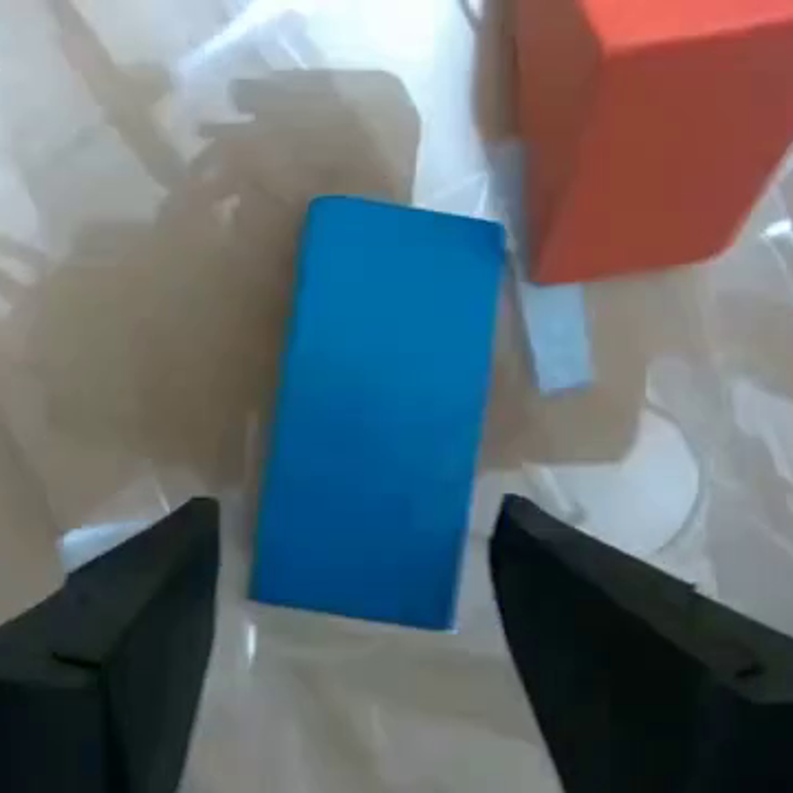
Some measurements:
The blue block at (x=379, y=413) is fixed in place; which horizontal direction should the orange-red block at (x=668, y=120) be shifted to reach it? left
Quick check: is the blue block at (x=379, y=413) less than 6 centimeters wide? yep
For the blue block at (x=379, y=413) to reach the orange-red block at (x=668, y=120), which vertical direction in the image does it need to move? up
